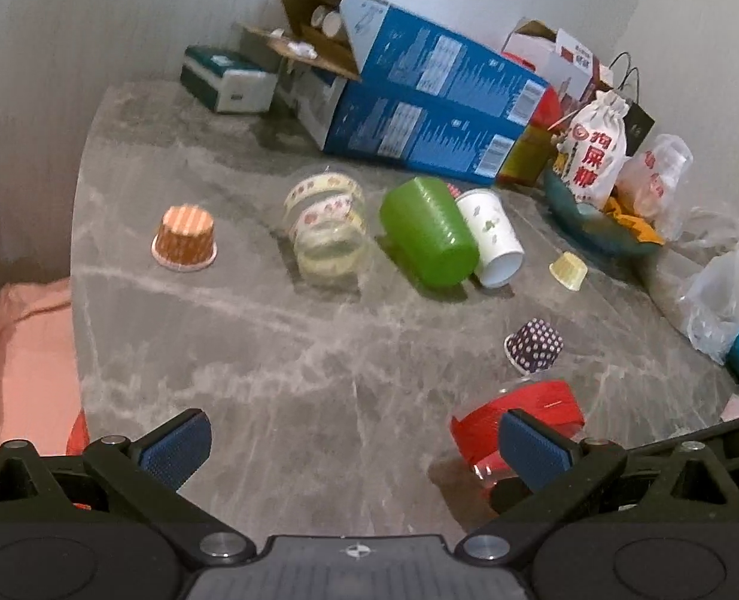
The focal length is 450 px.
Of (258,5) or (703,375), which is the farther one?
(258,5)

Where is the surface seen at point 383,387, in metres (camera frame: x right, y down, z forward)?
(0.009, 0.056, 0.280)

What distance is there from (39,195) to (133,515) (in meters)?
0.759

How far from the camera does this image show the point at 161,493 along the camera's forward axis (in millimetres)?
70

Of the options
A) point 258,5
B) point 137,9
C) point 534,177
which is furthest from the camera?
point 534,177

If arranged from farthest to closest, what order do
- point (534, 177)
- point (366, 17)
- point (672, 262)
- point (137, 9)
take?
1. point (534, 177)
2. point (672, 262)
3. point (137, 9)
4. point (366, 17)

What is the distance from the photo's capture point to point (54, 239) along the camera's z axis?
65.1 cm

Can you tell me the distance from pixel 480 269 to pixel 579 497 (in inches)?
13.85

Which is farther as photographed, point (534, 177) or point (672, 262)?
point (534, 177)

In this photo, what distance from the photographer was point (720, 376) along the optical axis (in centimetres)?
53.4

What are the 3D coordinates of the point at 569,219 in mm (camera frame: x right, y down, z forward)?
(306, -124, 628)

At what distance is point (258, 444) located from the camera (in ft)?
0.710

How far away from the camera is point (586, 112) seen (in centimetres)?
59.5

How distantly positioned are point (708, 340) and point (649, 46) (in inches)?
31.82

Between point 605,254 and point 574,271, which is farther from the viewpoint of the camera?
point 605,254

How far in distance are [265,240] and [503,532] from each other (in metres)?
0.320

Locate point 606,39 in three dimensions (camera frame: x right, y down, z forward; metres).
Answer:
(0.621, -0.679, 0.895)

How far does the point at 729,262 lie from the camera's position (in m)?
0.584

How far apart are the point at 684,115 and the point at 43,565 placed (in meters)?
1.229

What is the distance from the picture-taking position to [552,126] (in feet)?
2.109

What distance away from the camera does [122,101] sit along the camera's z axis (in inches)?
18.51

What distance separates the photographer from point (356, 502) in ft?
0.694

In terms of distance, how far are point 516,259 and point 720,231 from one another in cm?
55.2
